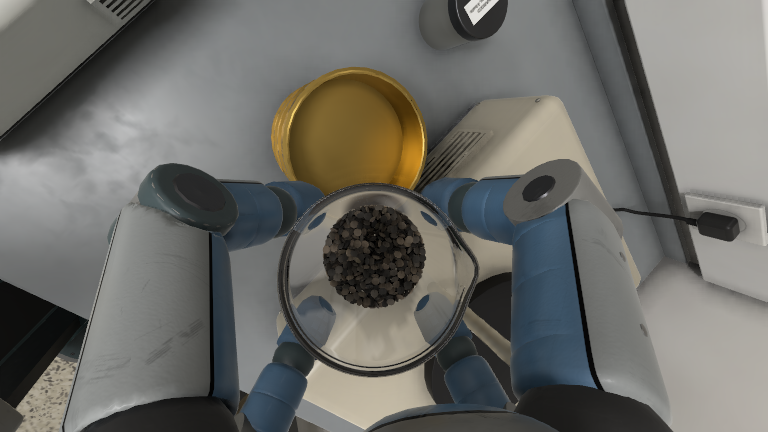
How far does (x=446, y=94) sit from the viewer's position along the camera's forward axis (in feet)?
1.265

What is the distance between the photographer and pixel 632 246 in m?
0.629

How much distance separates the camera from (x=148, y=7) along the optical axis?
0.261 m

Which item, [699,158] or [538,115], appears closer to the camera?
[538,115]

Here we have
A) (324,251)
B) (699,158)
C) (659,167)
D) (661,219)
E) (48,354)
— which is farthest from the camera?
(48,354)

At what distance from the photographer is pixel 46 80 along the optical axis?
0.222 m

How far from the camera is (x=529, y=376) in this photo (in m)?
0.052

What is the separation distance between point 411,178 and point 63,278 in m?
0.324

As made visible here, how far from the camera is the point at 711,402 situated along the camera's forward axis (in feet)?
1.698

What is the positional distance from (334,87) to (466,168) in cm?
13.9

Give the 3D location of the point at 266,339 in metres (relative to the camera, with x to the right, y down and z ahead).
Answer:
(-0.140, 0.147, 0.381)

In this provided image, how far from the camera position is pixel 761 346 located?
52.3 cm

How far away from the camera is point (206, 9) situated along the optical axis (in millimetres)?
276

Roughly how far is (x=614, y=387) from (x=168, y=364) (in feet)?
0.210

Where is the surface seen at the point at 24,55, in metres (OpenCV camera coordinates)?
(-0.207, -0.093, 0.184)

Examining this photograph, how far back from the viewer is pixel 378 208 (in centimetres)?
19.9

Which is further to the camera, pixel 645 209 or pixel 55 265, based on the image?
pixel 645 209

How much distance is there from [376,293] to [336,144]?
0.124 m

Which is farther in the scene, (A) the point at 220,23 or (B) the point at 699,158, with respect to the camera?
(B) the point at 699,158

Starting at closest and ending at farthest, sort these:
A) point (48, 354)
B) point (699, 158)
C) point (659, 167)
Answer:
point (699, 158), point (659, 167), point (48, 354)

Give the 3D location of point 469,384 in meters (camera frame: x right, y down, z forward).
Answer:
(0.035, 0.070, 0.133)

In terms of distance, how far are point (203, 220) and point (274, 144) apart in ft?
0.688

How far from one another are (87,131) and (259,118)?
0.136 m
